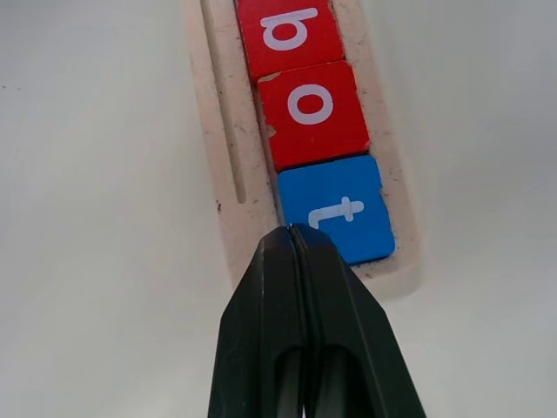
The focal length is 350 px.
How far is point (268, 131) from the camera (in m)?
0.105
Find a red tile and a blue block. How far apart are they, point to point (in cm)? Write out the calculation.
Red tile: at (312, 109), depth ≈ 10.5 cm
Blue block: at (333, 198), depth ≈ 10.1 cm
Gap across the image ≈ 2.8 cm
Depth gap = 10.5 - 10.1 = 0.4 cm
Straight-line distance = √(gap across the image² + depth gap²) = √(2.8² + 0.4²) = 2.8 cm
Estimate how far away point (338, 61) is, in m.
0.107
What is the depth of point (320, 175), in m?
0.102
